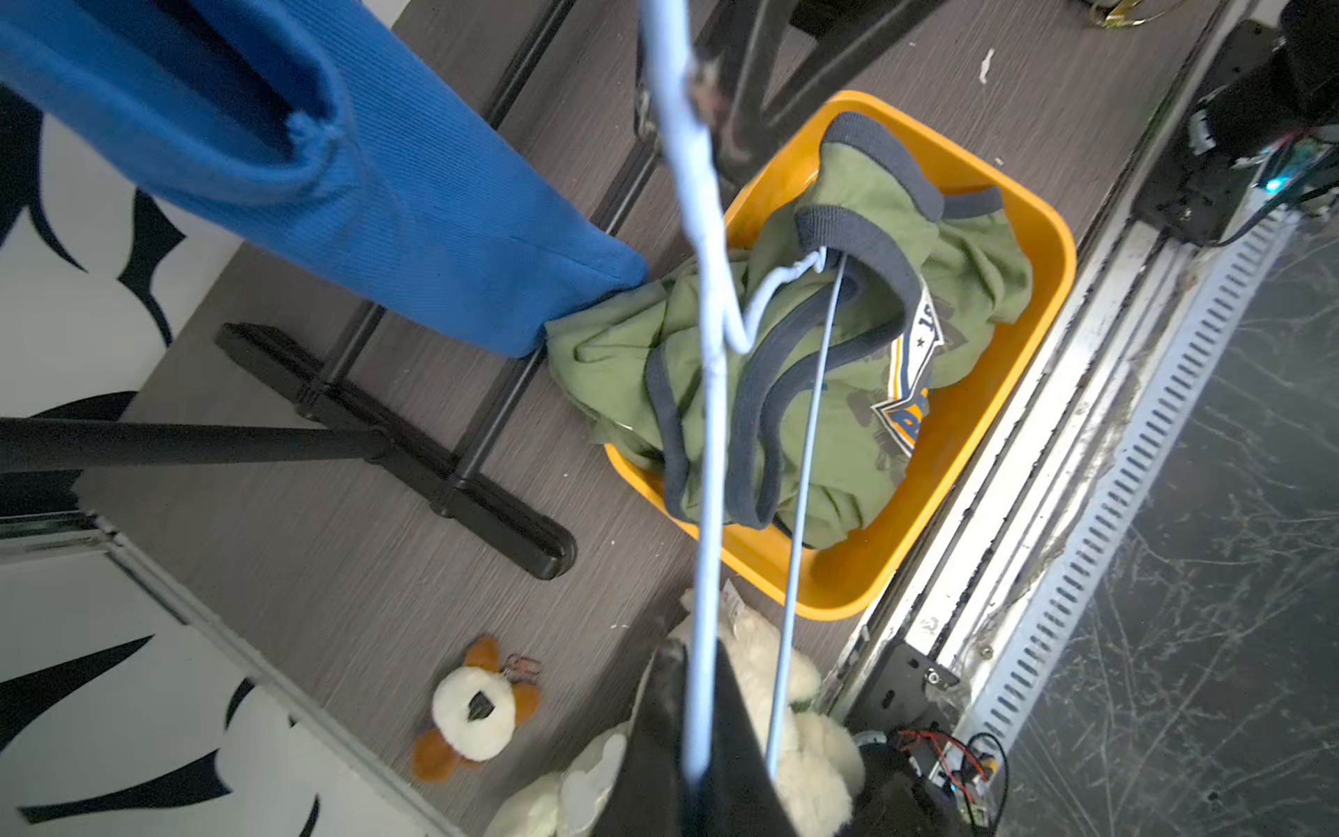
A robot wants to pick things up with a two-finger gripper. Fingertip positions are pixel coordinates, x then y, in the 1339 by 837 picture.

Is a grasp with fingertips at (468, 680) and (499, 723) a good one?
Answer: No

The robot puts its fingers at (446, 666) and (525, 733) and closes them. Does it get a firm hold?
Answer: Yes

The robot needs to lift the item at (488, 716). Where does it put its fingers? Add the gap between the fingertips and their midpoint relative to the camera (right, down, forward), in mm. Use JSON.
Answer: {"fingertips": [[435, 679], [505, 761]], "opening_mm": 90, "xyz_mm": [-185, 258, 406]}

